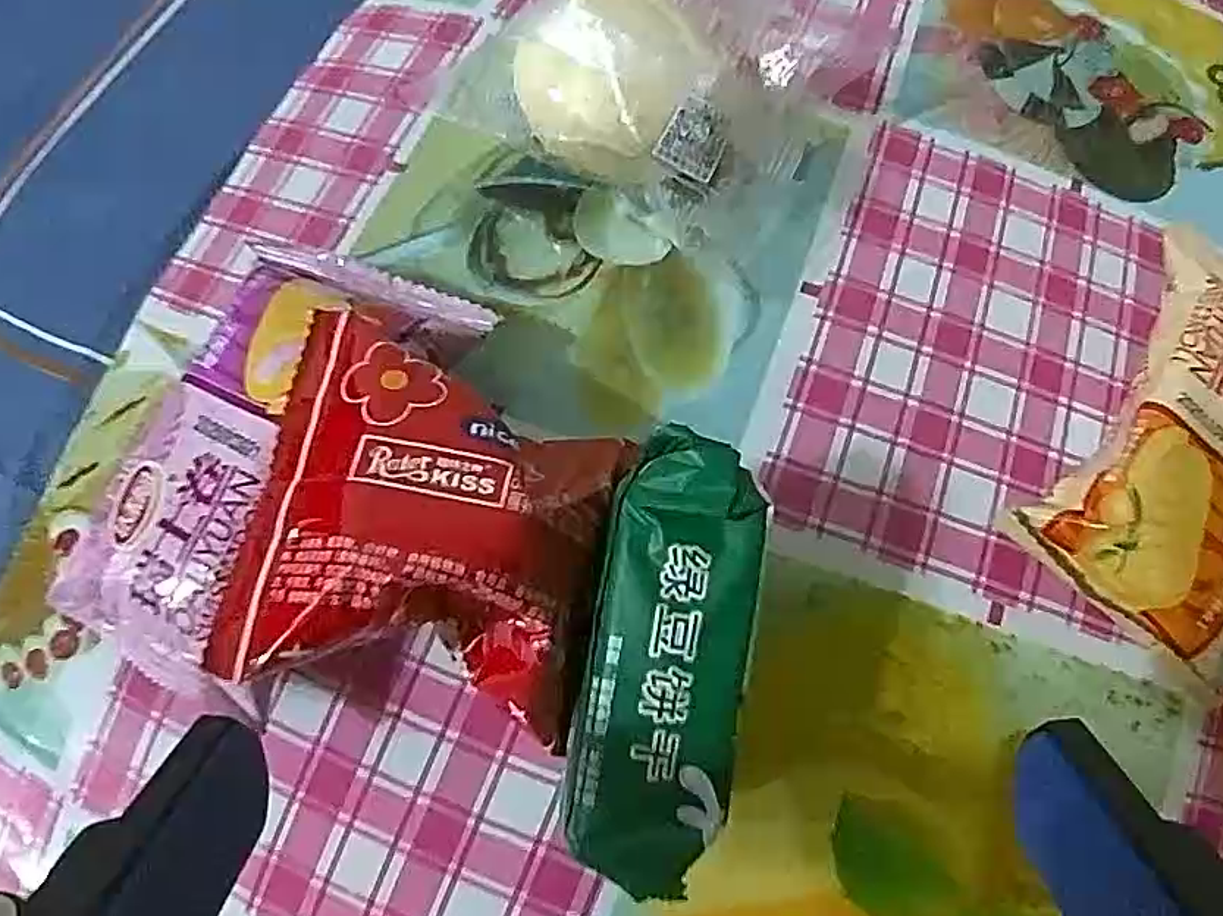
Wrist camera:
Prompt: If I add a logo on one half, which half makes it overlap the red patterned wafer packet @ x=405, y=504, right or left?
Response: Left

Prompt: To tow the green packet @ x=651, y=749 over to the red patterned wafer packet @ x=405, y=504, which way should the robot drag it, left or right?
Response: Left

